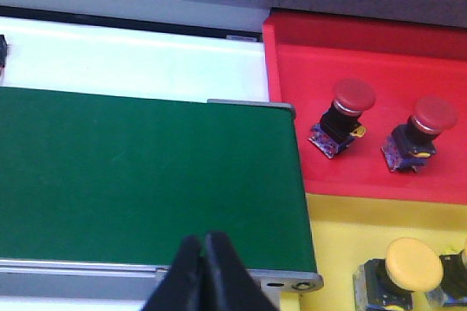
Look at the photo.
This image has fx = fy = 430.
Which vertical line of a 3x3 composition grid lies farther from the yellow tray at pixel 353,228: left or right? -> left
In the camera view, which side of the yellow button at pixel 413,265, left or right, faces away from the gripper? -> right
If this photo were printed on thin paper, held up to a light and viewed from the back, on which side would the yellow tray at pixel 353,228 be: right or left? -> left
